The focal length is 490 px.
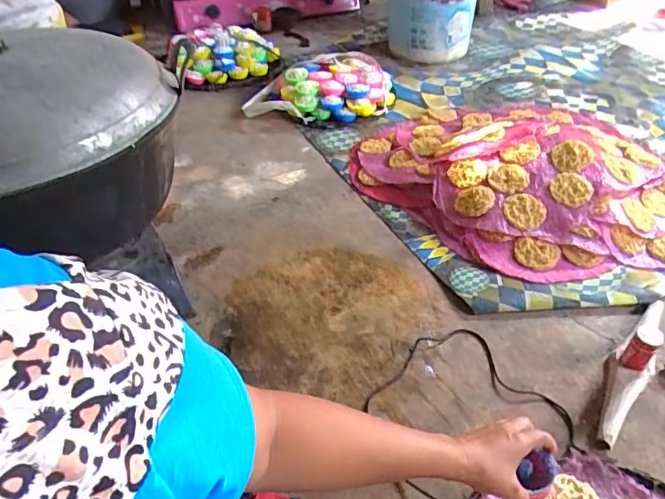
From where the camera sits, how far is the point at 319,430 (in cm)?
42.8

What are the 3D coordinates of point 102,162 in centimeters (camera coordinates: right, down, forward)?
(-27.3, -10.4, 60.4)

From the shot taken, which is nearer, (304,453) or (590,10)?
(304,453)

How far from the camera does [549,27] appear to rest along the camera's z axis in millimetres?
1772

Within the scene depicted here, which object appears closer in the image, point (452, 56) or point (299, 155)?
point (299, 155)

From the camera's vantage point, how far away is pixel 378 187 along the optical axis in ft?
3.518

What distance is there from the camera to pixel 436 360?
74.1 cm

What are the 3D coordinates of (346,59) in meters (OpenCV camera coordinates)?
(0.041, -0.536, 1.386)

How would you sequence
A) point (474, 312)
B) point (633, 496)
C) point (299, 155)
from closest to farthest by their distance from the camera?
point (633, 496), point (474, 312), point (299, 155)

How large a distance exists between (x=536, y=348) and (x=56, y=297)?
0.708 metres

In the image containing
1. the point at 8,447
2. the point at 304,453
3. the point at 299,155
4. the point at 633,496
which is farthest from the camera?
the point at 299,155

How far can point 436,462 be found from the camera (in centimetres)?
46.9

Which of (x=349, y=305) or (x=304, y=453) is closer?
(x=304, y=453)

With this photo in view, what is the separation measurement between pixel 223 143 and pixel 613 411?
1.012 m

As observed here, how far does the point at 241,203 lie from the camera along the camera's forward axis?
108.2cm

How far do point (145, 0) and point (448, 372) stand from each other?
199.7 centimetres

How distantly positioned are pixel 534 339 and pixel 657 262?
31.1cm

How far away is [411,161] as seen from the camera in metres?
1.118

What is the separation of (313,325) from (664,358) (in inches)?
21.30

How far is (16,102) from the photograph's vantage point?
583mm

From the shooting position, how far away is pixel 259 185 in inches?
44.47

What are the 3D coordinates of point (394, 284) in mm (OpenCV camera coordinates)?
(110, 63, 865)

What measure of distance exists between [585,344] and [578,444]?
7.11 inches
